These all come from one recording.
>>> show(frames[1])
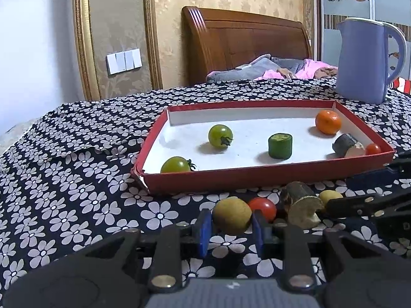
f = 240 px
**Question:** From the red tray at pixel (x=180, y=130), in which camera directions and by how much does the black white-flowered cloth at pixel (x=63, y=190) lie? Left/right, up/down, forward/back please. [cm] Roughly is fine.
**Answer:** 14 cm left / 9 cm down / 13 cm back

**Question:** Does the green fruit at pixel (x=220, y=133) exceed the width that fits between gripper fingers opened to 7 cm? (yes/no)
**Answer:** No

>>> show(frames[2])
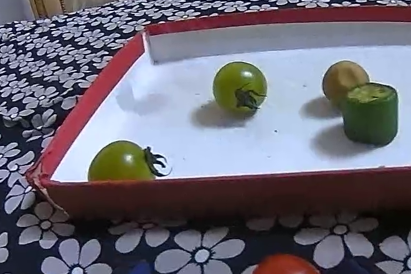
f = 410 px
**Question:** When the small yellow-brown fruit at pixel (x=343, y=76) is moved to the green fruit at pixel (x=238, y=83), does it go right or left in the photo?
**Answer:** Left

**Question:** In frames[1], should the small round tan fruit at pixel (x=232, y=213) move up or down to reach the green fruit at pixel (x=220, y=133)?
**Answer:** Up

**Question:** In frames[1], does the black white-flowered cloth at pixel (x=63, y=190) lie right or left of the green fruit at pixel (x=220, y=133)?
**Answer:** Left

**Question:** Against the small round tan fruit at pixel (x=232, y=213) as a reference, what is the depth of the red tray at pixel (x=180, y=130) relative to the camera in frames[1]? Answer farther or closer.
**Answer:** Farther

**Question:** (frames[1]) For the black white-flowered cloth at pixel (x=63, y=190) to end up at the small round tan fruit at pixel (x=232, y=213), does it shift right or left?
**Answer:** Right

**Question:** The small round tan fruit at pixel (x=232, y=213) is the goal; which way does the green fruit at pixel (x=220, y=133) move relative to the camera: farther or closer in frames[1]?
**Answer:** Closer

